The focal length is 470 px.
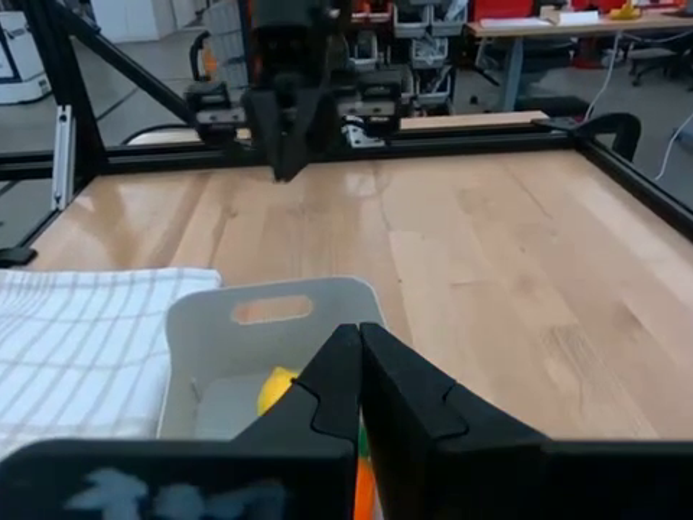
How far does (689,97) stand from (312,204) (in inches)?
148.70

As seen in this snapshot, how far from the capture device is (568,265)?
0.453m

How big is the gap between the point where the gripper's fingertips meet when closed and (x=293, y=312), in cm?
28.2

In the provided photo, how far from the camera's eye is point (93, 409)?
0.290m

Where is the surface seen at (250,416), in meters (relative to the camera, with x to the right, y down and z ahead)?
(-0.065, 0.104, 0.307)

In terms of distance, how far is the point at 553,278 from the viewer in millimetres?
436

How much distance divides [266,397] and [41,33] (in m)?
0.557

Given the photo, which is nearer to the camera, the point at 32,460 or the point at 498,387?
the point at 32,460

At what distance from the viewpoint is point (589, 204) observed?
1.811 feet

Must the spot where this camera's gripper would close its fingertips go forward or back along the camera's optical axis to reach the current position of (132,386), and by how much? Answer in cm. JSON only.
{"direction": "forward", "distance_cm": 19.9}

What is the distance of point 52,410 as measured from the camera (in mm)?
290

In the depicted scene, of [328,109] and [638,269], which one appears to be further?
[638,269]

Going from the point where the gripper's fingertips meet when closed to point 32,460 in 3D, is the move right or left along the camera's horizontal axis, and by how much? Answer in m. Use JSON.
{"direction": "left", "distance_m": 0.025}

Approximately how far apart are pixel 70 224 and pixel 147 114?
108.83 inches

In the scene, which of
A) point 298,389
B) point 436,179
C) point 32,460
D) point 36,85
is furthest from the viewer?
point 36,85

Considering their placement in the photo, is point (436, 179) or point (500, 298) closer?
point (500, 298)

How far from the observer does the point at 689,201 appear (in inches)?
86.31

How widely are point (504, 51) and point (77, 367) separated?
7.779 ft

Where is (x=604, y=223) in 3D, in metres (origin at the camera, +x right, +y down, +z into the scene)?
(0.272, -0.039, 0.515)

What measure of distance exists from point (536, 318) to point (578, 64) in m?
3.678

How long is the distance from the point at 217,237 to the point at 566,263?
35.2cm

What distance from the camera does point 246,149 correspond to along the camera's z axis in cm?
65.7

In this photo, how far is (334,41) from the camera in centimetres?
38.3

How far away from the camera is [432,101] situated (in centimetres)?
202.5

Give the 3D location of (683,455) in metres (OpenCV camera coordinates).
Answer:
(0.024, 0.014, 0.036)

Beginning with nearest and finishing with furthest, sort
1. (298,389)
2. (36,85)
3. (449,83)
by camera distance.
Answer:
(298,389) → (449,83) → (36,85)

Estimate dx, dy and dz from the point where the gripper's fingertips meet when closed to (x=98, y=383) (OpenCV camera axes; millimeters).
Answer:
(-176, 68, 204)
